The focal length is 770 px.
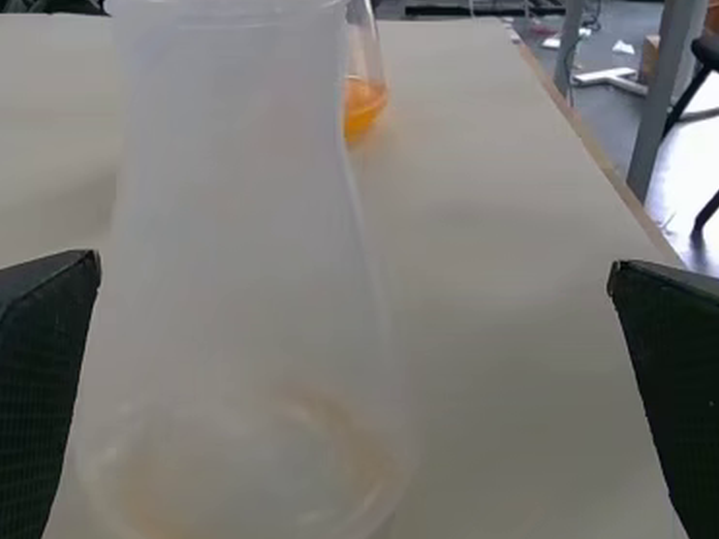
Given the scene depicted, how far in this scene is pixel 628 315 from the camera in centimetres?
10.2

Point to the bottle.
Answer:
(235, 268)

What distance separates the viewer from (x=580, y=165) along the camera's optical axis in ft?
1.340

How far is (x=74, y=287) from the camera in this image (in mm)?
90

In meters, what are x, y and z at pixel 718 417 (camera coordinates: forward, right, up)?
(0.080, 0.036, -0.015)

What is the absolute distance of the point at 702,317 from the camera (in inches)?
3.28

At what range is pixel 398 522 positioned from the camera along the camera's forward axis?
19.8cm

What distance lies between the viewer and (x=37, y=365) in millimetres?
75

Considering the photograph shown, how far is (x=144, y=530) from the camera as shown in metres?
0.191

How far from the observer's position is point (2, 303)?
0.071m

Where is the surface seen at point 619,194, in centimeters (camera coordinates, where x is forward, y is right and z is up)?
(38.1, 12.6, 3.7)

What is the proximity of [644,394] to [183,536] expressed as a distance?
0.133m

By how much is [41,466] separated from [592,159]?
382mm
